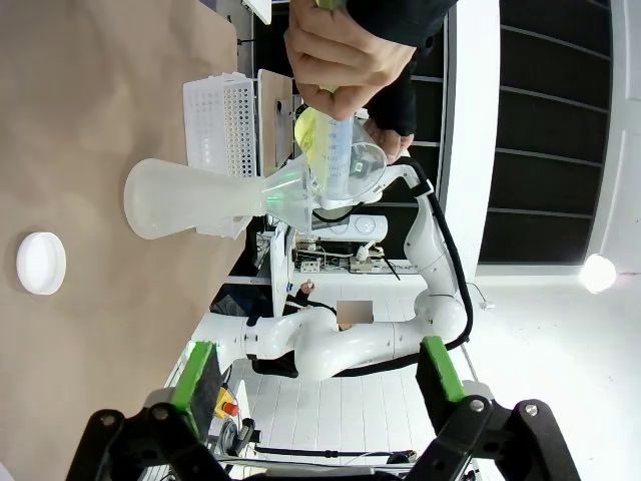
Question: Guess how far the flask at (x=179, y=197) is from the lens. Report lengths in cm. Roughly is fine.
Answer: 40cm

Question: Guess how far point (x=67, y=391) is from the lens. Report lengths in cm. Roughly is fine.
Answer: 27cm

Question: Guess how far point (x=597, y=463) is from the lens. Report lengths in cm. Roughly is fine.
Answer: 202cm

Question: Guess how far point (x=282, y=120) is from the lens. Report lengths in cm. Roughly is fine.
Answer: 223cm

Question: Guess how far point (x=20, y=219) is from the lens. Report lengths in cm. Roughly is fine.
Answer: 22cm

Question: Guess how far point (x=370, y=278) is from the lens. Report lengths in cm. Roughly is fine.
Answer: 515cm

